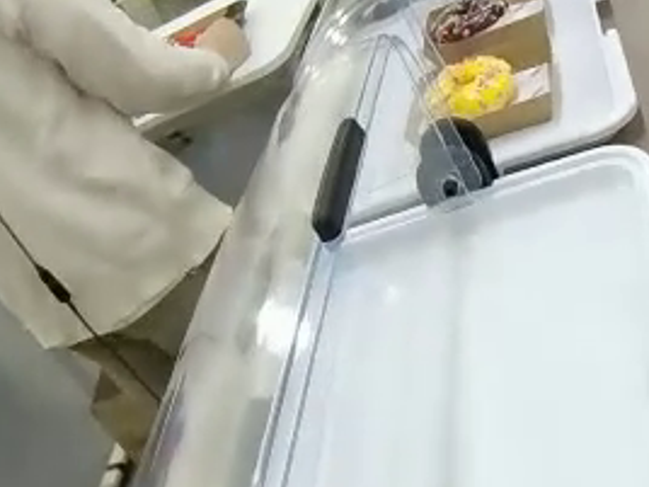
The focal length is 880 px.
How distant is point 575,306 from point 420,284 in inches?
5.49

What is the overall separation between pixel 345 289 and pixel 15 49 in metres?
0.527

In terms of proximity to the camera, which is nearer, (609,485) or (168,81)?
(609,485)

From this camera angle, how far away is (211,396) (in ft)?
1.209

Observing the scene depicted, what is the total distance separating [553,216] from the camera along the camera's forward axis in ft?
2.101

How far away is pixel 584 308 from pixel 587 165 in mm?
142

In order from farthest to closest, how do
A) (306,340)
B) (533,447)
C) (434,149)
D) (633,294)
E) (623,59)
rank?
(623,59) > (434,149) > (633,294) > (533,447) > (306,340)

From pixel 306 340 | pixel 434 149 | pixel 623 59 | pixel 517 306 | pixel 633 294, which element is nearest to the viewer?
pixel 306 340

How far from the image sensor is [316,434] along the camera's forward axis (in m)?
0.585

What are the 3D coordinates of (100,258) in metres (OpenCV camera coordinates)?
(-0.279, 0.014, 1.071)

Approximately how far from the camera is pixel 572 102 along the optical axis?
0.754 meters

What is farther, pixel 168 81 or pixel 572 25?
pixel 168 81

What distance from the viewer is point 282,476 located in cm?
31.3

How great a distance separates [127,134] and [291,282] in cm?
75.8

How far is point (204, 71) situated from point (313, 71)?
516 mm

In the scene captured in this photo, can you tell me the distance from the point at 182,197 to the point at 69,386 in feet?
5.607

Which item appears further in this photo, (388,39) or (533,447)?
(388,39)

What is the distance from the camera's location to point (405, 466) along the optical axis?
1.728ft

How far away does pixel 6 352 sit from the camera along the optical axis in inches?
120.78

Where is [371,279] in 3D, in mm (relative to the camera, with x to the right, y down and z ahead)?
(37, 29, 694)

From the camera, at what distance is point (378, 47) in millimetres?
580

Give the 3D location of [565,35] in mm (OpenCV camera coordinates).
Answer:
(243, -221, 874)

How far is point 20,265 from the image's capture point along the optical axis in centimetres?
109.1
